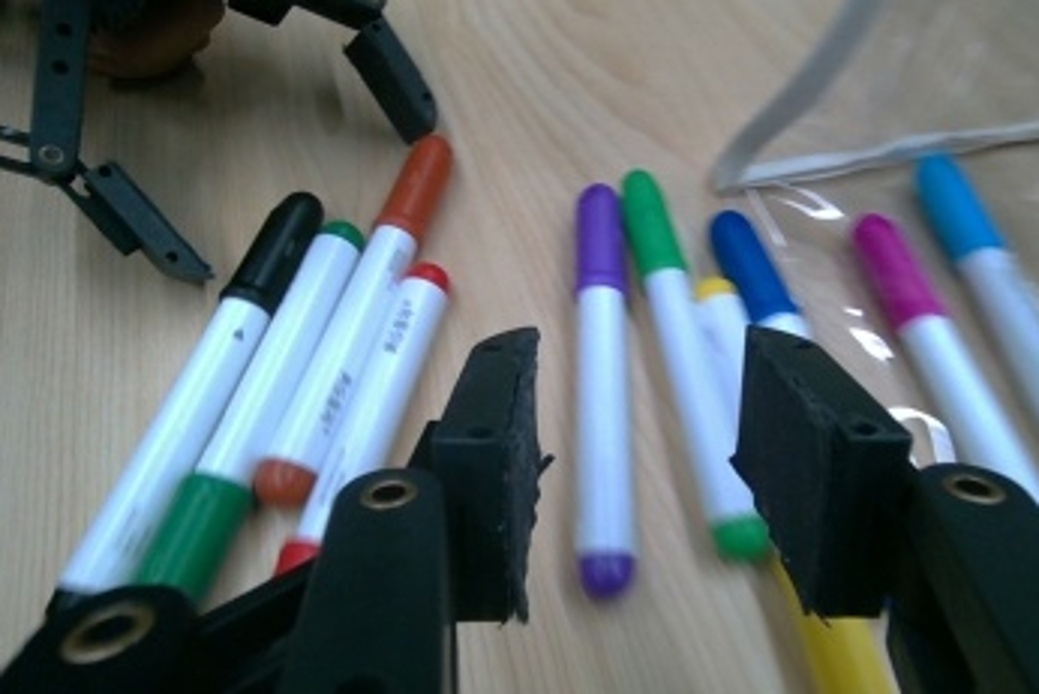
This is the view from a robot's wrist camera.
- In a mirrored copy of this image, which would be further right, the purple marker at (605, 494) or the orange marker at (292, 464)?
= the orange marker
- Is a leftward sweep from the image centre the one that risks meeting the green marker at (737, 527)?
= no
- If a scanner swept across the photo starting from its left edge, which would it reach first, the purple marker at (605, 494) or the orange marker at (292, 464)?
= the orange marker
